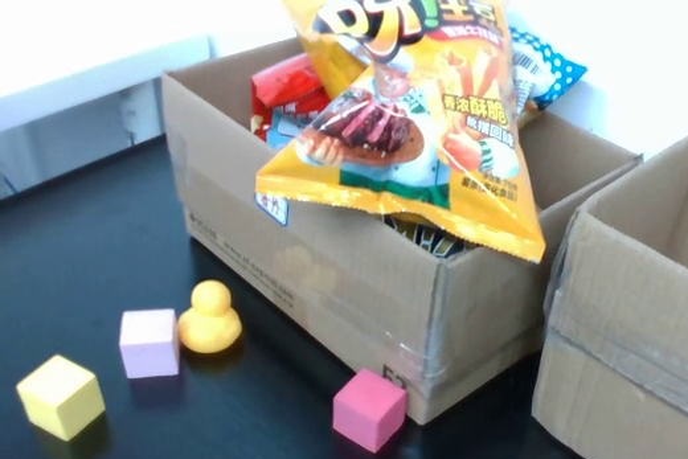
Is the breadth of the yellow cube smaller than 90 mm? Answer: yes
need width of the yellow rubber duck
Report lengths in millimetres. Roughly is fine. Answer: I'd estimate 44 mm.
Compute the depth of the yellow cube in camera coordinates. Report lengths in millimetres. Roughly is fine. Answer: The camera is 528 mm from the yellow cube.
